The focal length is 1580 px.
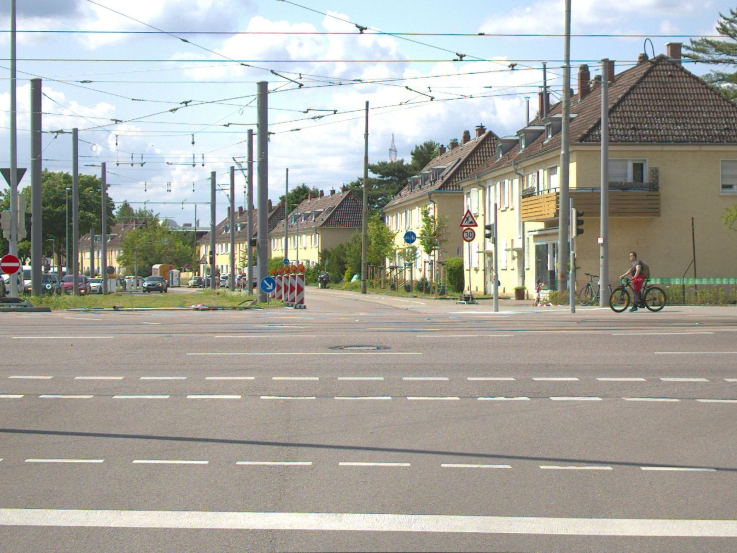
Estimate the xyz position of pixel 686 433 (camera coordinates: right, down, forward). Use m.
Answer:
(2.65, 1.30, 13.12)

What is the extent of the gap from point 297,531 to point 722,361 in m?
11.4

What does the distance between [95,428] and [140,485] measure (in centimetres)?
289

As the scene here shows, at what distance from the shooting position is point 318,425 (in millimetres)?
13184

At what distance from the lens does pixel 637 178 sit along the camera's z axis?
62.9m

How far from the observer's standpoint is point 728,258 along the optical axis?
6329 centimetres

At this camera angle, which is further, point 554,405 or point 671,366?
point 671,366

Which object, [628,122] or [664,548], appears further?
[628,122]

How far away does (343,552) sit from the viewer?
26.2 ft

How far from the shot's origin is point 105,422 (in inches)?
522

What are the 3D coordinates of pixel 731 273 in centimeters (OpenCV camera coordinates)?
(1460, -11, 6331)

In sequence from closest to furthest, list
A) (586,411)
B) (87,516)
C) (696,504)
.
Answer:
(87,516) < (696,504) < (586,411)

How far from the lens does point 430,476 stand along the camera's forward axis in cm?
1062

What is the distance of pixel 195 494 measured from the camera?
9.70 meters

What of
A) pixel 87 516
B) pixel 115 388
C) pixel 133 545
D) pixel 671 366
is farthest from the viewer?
pixel 671 366

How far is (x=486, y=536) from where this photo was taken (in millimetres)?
8573

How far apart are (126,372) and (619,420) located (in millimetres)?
6322

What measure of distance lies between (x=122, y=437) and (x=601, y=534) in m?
4.90

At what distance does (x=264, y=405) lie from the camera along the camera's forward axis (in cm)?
1458

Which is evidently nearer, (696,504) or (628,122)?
(696,504)

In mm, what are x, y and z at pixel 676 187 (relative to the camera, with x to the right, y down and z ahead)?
(12354, -3525, 63051)

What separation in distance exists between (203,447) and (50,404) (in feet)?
10.8

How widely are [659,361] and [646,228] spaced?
44.5m
